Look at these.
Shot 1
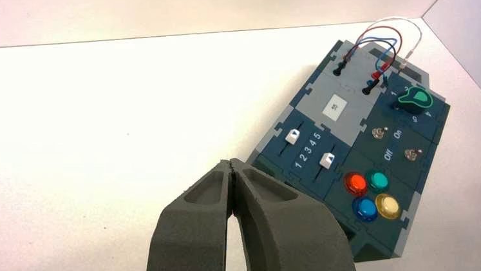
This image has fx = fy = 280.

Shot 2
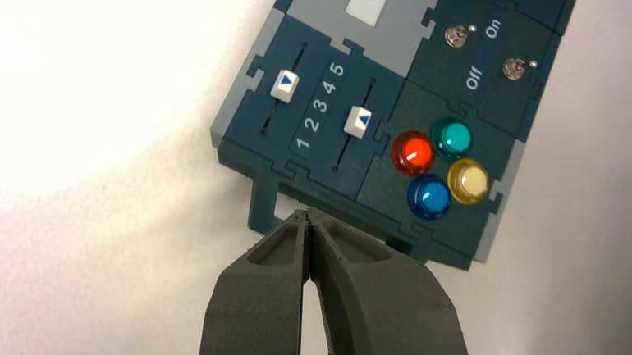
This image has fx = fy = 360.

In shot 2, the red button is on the right.
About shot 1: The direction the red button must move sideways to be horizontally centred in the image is left.
